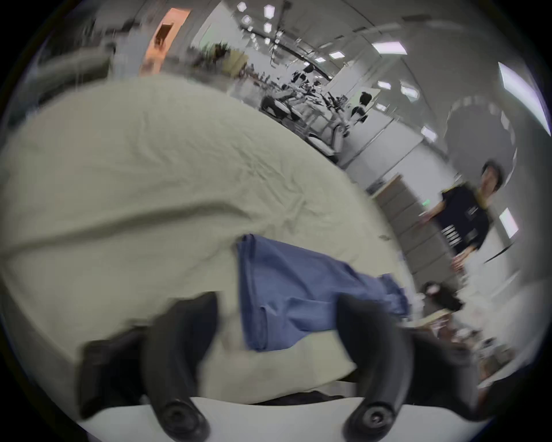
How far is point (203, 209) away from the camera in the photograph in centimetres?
21.4

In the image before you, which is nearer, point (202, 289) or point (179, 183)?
point (202, 289)

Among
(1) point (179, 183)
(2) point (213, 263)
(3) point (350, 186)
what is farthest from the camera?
(3) point (350, 186)

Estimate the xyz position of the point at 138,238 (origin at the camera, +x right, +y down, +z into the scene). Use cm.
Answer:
(-15.1, 1.8, 13.6)

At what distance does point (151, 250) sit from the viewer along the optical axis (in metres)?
0.140

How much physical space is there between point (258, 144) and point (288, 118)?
185.00 inches

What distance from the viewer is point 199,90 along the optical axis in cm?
57.8

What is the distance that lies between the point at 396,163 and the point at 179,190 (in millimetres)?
3227

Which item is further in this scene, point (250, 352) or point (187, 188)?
point (187, 188)

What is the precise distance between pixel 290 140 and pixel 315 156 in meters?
0.192

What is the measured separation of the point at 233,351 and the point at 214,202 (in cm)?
20.0

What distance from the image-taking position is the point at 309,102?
376.5 cm

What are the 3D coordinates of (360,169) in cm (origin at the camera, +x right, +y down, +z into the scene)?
(177.3, -110.6, 303.6)

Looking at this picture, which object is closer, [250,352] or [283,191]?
[250,352]

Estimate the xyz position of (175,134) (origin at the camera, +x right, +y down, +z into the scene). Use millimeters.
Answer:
(-216, -186, 274)

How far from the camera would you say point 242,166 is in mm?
345

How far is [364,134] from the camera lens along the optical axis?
317.8 cm

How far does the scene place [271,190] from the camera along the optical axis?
35.6 centimetres

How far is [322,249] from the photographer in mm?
340

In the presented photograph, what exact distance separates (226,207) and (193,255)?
0.323 feet

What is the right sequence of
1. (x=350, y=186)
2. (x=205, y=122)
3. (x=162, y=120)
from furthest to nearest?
(x=350, y=186) → (x=205, y=122) → (x=162, y=120)

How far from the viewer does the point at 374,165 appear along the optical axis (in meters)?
2.736

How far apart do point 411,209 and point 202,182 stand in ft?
4.568
